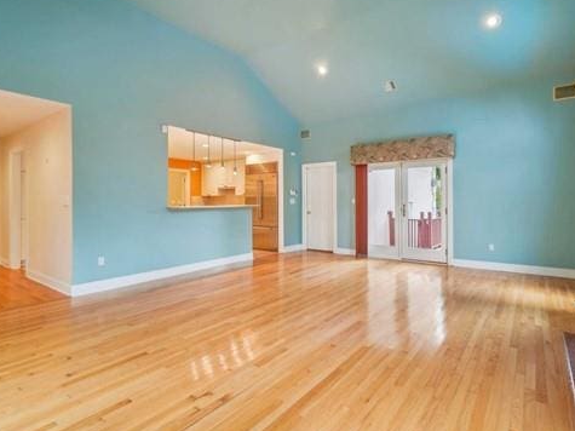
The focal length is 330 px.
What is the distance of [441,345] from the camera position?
8.62 ft

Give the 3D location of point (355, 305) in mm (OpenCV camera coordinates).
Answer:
(778, 1011, 3699)

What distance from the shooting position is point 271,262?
6432 mm

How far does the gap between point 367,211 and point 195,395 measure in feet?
17.9

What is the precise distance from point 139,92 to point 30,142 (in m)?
1.98

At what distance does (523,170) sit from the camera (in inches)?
196

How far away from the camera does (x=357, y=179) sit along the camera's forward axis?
698cm

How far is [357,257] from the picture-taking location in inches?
269

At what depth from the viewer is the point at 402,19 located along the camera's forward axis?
4.48 metres

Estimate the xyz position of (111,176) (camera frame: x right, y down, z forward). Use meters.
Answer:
(-2.36, -0.54, 4.64)

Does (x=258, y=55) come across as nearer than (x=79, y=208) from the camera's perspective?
No

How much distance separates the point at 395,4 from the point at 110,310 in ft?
17.0

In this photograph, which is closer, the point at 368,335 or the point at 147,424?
the point at 147,424

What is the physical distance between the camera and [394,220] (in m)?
6.45

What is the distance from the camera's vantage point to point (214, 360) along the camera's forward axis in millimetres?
2515

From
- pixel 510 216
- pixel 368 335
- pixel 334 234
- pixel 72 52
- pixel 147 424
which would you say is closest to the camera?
pixel 147 424

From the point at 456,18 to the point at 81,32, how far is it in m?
4.89

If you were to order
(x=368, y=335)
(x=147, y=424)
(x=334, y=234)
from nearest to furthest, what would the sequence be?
(x=147, y=424)
(x=368, y=335)
(x=334, y=234)

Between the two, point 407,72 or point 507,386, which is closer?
point 507,386

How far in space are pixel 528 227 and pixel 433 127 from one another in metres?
2.31

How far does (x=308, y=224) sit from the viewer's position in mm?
7941

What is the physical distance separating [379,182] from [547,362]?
4.72 metres

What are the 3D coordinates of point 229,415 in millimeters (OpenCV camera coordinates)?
(-305, 1080, 1855)
